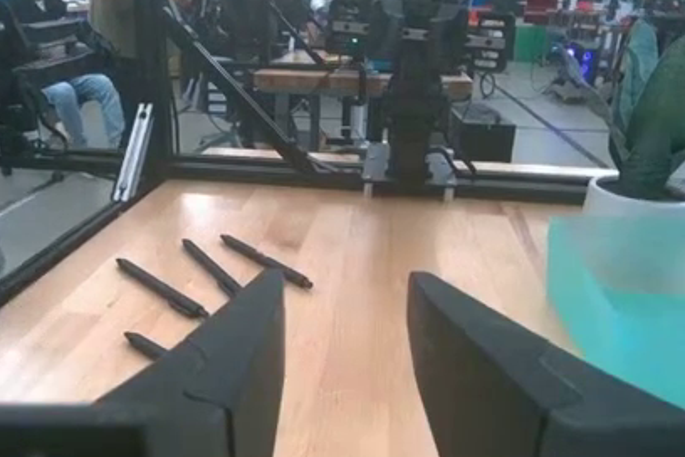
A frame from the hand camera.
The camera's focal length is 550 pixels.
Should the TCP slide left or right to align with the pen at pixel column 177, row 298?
Left.
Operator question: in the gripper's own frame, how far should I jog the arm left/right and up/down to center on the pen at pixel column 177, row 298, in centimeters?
10.6 cm left / 16.5 cm down.
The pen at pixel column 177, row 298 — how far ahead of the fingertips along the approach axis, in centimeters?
31.0 cm forward.
